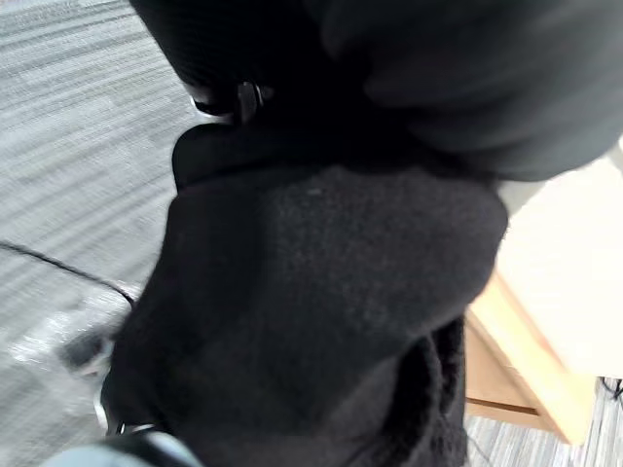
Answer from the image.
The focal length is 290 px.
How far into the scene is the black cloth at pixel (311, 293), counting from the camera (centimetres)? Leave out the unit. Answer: 6.6
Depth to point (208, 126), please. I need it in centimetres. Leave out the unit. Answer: 7.9
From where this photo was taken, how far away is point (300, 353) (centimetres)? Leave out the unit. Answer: 6.4
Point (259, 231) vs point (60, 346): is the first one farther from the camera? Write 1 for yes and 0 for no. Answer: 0
